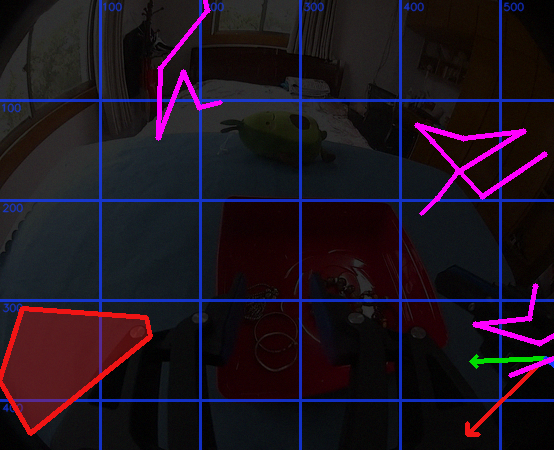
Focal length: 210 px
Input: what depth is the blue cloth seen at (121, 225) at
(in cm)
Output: 27.8
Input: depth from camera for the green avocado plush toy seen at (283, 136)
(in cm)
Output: 38.8
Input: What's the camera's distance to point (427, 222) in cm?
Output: 38.6
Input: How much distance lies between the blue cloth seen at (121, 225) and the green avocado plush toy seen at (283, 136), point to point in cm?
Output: 33.6
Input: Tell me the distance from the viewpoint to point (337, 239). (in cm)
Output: 32.0
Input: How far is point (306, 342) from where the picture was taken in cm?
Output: 21.2
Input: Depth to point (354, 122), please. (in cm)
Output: 202.6
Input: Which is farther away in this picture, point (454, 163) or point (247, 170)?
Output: point (454, 163)
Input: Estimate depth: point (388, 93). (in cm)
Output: 146.2
